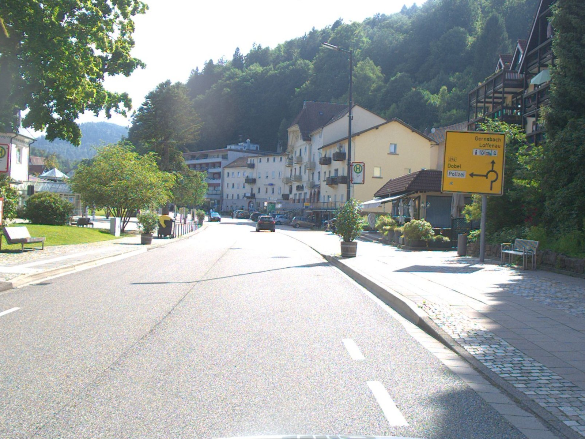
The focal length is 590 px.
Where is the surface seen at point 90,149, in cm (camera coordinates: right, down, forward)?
(-1395, -464, 4093)

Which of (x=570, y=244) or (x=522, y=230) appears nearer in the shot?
(x=570, y=244)

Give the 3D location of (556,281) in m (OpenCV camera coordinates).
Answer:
(6.10, 1.35, 13.59)

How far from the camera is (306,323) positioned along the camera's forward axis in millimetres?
8515

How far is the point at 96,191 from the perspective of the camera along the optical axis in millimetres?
42120

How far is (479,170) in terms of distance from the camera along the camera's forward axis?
19.7 metres

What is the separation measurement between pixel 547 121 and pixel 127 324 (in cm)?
1806

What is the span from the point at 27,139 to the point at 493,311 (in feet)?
204

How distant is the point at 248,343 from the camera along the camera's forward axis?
719 centimetres

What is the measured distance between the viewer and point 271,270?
16760mm

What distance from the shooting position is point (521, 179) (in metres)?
21.6

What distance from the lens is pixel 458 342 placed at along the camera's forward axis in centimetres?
718

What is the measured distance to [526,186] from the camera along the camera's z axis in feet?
70.4

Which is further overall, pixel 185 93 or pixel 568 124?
pixel 185 93

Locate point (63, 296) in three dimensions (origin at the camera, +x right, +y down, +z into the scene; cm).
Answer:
(-433, 139, 1117)

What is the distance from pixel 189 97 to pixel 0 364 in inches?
2762

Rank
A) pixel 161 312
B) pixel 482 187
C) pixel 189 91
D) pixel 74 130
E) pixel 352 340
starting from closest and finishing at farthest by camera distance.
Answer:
pixel 352 340
pixel 161 312
pixel 482 187
pixel 74 130
pixel 189 91

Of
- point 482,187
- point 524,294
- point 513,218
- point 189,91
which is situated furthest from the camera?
point 189,91

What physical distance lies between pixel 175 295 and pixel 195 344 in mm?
4318

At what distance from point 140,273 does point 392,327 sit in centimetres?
940

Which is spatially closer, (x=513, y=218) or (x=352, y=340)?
(x=352, y=340)

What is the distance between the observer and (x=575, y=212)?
18119 millimetres

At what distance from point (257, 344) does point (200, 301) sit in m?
3.81
